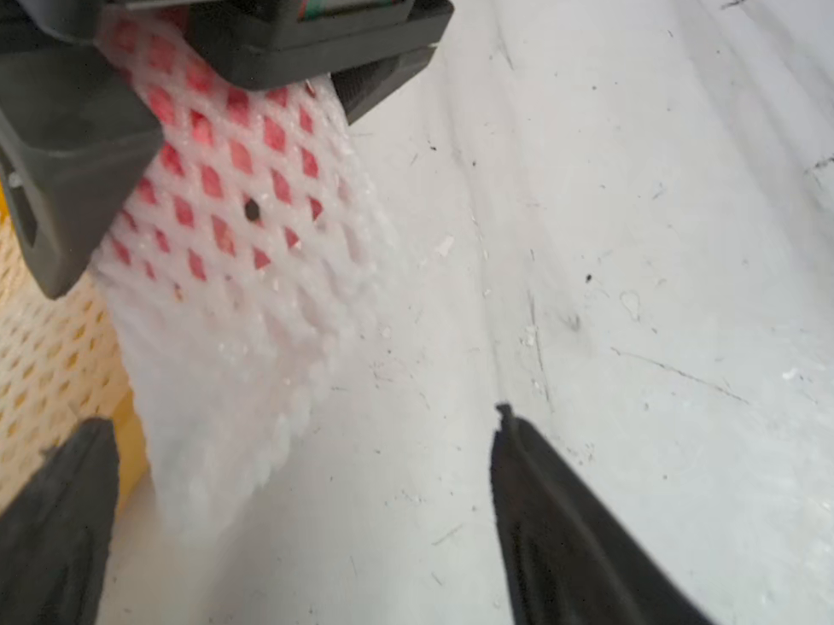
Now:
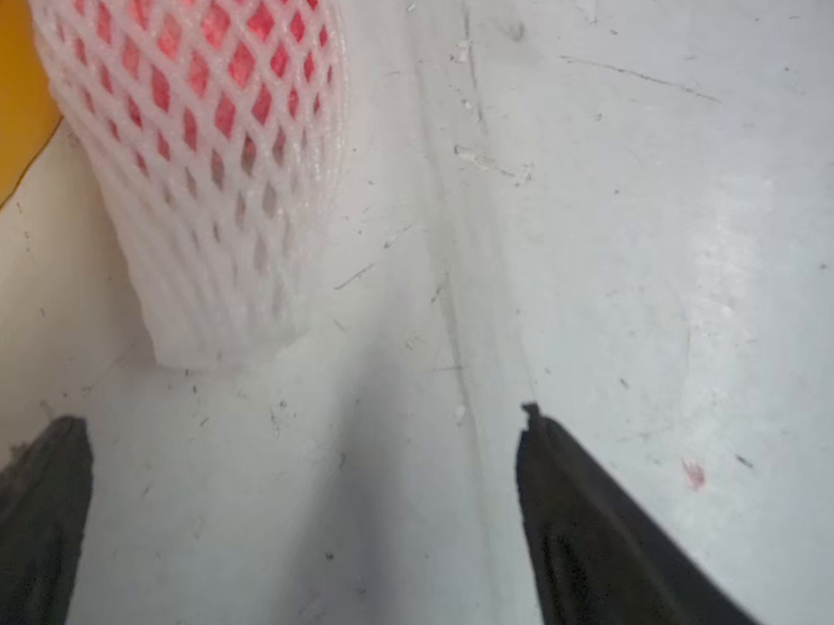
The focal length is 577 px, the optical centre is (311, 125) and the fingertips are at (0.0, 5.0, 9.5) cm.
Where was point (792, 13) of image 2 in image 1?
[802, 326]
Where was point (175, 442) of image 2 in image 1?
out of view
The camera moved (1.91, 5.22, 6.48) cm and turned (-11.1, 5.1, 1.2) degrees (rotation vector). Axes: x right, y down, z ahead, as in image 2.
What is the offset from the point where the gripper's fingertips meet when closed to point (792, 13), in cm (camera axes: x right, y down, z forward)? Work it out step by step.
Same point in image 1: (802, 326)
Lens distortion: small, but non-square pixels can throw off triangulation
Estimated depth ≈ 16.7 cm
Right of the camera ≈ 14.0 cm
Down from the camera ≈ -3.0 cm
Offset = (right, down, depth) - fingertips = (14.0, -3.0, 16.7) - (0.0, 5.0, 9.5) = (14.0, -8.0, 7.2) cm
Would the fingertips close on that exact spot? no
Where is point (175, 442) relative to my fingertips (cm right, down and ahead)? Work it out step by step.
Same point in image 1: out of view, so can't triangulate
Estimated depth ≈ 16.0 cm
Right of the camera ≈ -3.8 cm
Down from the camera ≈ 8.3 cm
Offset = (right, down, depth) - fingertips = (-3.8, 8.3, 16.0) - (0.0, 5.0, 9.5) = (-3.8, 3.3, 6.5) cm
Would the fingertips close on that exact spot? no
